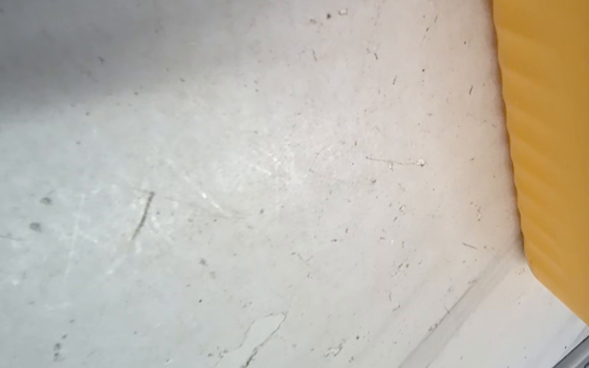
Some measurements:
(1) how far away is the spot at (343, 290) from the camera in this shot
Solution: 19.4 cm
(2) 30 cm: is the spot at (294, 201) farther than that from the camera?
Solution: No
(3) Compute the depth of the spot at (264, 40) in camera coordinates.
Solution: 13.9 cm
(4) Would you say the spot at (476, 315) lies more than 50 cm from where the camera is?
Solution: No
(5) distance camera the spot at (59, 270)
Solution: 14.5 cm
(6) I'm trying to tell which is farther from the camera, the spot at (586, 125) or the spot at (182, 358).
Solution: The spot at (182, 358)
